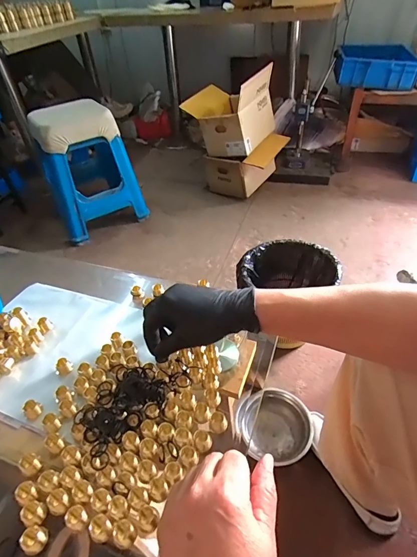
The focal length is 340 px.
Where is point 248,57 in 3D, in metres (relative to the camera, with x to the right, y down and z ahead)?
(0.252, -1.376, 2.123)

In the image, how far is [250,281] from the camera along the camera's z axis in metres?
0.923

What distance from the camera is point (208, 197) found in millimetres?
1728

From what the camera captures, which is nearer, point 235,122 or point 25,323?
point 25,323

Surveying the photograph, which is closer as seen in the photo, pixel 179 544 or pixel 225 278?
pixel 179 544

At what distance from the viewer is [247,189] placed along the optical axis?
67.80 inches

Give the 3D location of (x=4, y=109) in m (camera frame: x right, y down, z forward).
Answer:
(-1.058, -0.874, 1.761)

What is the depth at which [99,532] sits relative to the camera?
318 mm

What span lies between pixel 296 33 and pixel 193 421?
2021mm

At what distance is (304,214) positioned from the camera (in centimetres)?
160.3

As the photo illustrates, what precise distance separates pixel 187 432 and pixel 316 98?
6.440 ft

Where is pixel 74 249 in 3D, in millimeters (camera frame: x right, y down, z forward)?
(-575, -126, 1464)

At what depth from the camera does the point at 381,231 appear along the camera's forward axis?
1.458 metres

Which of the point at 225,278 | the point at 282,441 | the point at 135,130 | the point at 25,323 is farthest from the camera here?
the point at 135,130

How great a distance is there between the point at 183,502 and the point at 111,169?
1779 mm

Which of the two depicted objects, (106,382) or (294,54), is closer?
(106,382)

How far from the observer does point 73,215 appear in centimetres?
145.5

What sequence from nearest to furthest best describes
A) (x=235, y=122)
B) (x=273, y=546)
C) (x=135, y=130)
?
1. (x=273, y=546)
2. (x=235, y=122)
3. (x=135, y=130)

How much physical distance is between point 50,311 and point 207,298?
297 mm

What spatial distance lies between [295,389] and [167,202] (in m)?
1.114

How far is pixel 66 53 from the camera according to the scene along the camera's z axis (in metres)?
2.104

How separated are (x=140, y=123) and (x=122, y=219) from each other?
3.525 feet

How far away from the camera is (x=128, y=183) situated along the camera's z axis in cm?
149.3
